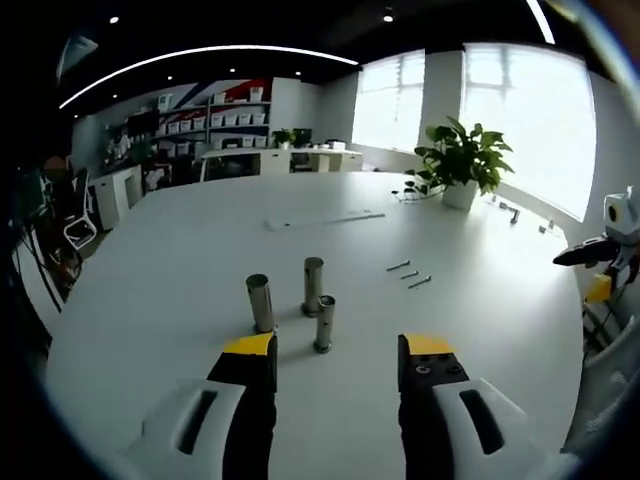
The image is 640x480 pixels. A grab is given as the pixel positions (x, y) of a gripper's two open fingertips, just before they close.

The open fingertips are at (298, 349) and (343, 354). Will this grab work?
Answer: No

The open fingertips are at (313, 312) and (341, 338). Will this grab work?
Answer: Yes

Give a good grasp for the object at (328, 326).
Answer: [[303, 323], [344, 327]]

